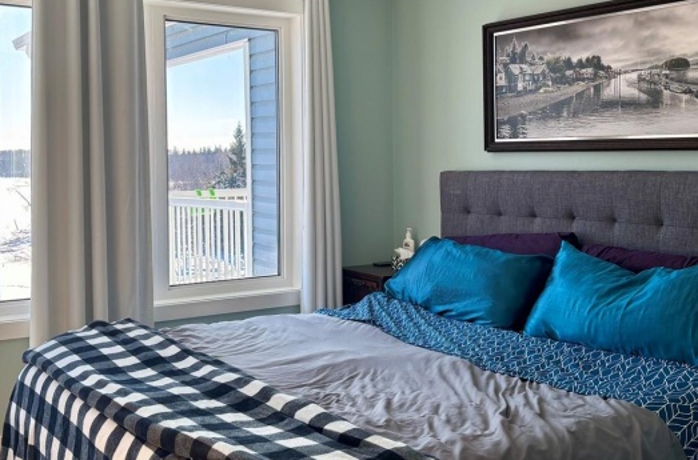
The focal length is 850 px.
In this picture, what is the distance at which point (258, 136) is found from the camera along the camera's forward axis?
4592 millimetres

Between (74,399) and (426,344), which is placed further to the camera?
(426,344)

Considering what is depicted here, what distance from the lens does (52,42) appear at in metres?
3.71

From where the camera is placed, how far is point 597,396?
2444 millimetres

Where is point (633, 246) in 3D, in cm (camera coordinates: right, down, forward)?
(116, 6, 345)

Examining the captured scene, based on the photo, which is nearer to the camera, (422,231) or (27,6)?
(27,6)

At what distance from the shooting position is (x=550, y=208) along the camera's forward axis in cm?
383

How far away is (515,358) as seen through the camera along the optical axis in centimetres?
291

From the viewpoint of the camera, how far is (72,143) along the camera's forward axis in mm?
3739

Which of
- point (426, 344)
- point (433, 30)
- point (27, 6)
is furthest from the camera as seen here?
point (433, 30)

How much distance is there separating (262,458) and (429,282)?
76.6 inches

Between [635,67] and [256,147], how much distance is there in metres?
2.03

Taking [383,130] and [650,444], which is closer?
[650,444]

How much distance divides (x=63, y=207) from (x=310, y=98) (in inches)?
55.1

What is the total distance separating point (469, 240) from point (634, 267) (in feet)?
3.00

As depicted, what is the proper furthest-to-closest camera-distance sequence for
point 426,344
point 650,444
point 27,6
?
point 27,6, point 426,344, point 650,444

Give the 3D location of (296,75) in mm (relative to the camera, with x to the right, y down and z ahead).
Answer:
(-285, -848, 4606)

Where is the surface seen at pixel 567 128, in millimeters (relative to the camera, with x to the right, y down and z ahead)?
(992, -460, 3821)

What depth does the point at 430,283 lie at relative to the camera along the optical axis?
3720 mm

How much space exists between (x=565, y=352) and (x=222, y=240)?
2.16 metres

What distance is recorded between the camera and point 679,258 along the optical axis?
3189mm

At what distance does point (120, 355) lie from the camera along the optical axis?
2.91 meters

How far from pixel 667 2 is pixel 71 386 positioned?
265 cm
